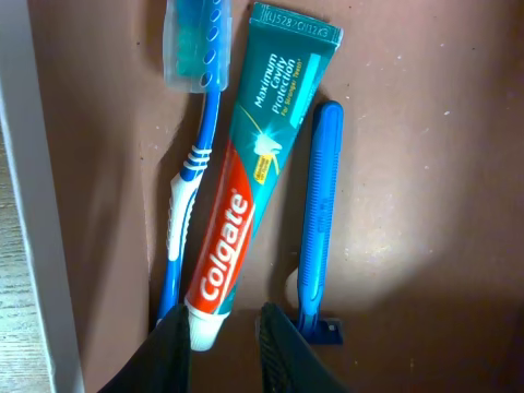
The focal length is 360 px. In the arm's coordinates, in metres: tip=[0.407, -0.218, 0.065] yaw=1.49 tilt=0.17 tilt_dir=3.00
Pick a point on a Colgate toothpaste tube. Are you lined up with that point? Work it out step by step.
Colgate toothpaste tube: at (253, 164)
Where the gripper would land: (225, 242)
Offset right in the picture: about 0.010 m
Offset up in the picture: about 0.032 m
Picture right, in the arm's axes = (cos(yaw), sin(yaw)) = (cos(1.49), sin(1.49)) = (0.081, 0.997)
Picture up, in the arm's axes = (-sin(yaw), cos(yaw)) = (-0.997, 0.081)
Move = offset right * picture right + offset up * picture up = 0.010 * (0.081, 0.997) + 0.032 * (-0.997, 0.081) = (-0.031, 0.013) m
Goal = tip + move = (0.407, -0.218) + (-0.031, 0.013) = (0.376, -0.205) m
Distance to move = sqrt((-0.031)^2 + 0.013^2) = 0.034 m
Lined up (within 0.02 m)? 0.034 >= 0.02, so no
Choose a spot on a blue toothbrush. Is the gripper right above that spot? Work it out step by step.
Blue toothbrush: at (189, 187)
Where the gripper would land: (225, 242)
Offset right in the picture: about -0.015 m
Offset up in the picture: about 0.021 m
Picture right, in the arm's axes = (cos(yaw), sin(yaw)) = (cos(1.49), sin(1.49)) = (0.081, 0.997)
Picture up, in the arm's axes = (-sin(yaw), cos(yaw)) = (-0.997, 0.081)
Move = offset right * picture right + offset up * picture up = -0.015 * (0.081, 0.997) + 0.021 * (-0.997, 0.081) = (-0.022, -0.013) m
Goal = tip + move = (0.407, -0.218) + (-0.022, -0.013) = (0.385, -0.231) m
Distance to move = sqrt((-0.022)^2 + (-0.013)^2) = 0.026 m
Lined up (within 0.02 m)? 0.026 >= 0.02, so no
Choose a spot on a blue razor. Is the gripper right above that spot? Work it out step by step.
Blue razor: at (321, 207)
Where the gripper would land: (225, 242)
Offset right in the picture: about 0.040 m
Offset up in the picture: about 0.013 m
Picture right, in the arm's axes = (cos(yaw), sin(yaw)) = (cos(1.49), sin(1.49)) = (0.081, 0.997)
Picture up, in the arm's axes = (-sin(yaw), cos(yaw)) = (-0.997, 0.081)
Move = offset right * picture right + offset up * picture up = 0.040 * (0.081, 0.997) + 0.013 * (-0.997, 0.081) = (-0.010, 0.041) m
Goal = tip + move = (0.407, -0.218) + (-0.010, 0.041) = (0.397, -0.177) m
Distance to move = sqrt((-0.010)^2 + 0.041^2) = 0.042 m
Lined up (within 0.02 m)? 0.042 >= 0.02, so no
